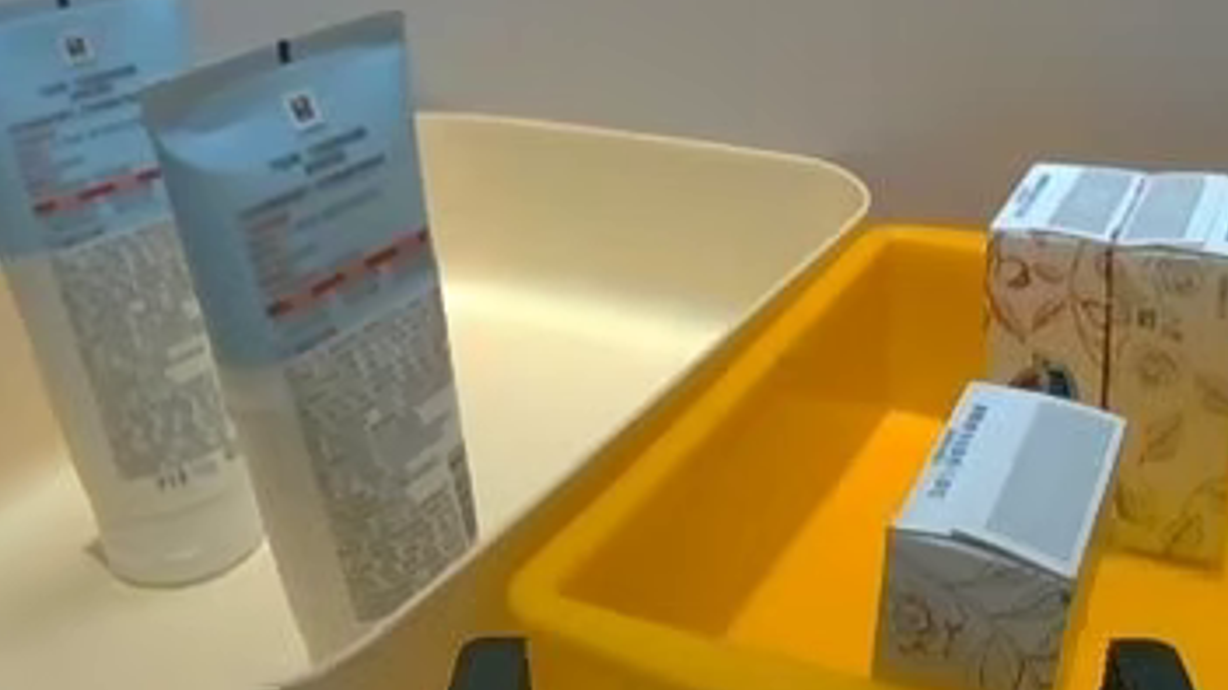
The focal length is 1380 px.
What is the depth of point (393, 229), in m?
0.325
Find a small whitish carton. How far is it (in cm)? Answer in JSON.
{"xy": [995, 527], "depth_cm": 25.2}
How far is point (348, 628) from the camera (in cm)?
33.6
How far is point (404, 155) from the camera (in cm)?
32.6
